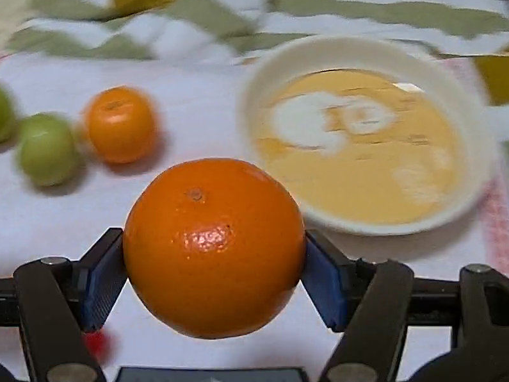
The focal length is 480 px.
To reach the cream bowl located at (476, 141), the big orange located at (214, 248) would have to move horizontally in the image, toward the right.
Pushing the cream bowl located at (476, 141) to the big orange located at (214, 248) moves it, in depth from the camera, closer
Vertical direction in the photo, the cream bowl located at (476, 141) to the big orange located at (214, 248): down.
